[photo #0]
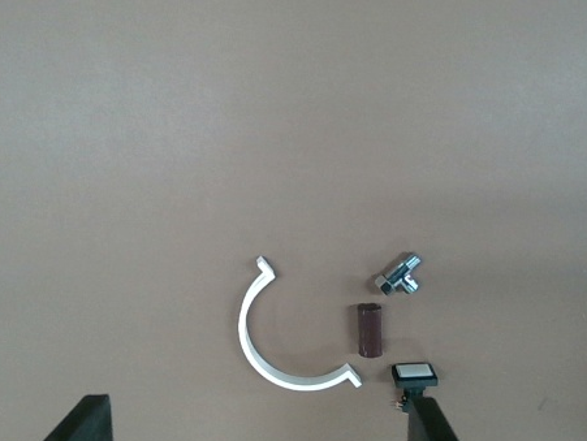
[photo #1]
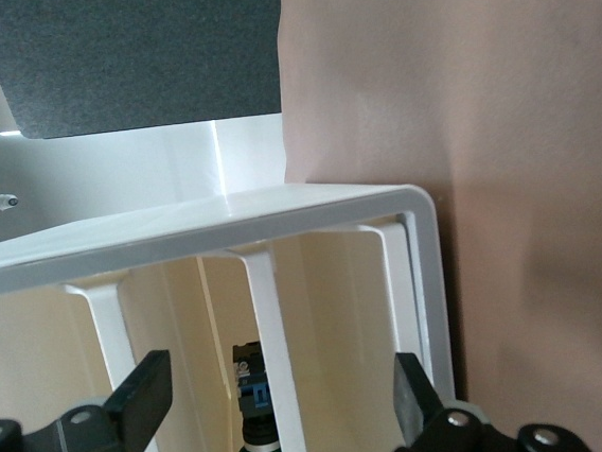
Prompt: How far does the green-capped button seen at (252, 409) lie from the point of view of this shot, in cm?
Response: 26.8

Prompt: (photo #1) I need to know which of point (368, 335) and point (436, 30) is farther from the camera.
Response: point (368, 335)

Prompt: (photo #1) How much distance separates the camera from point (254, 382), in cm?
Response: 26.6

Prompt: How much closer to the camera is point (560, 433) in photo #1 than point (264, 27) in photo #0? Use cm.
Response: 48.0

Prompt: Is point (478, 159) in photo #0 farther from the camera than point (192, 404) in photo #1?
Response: yes

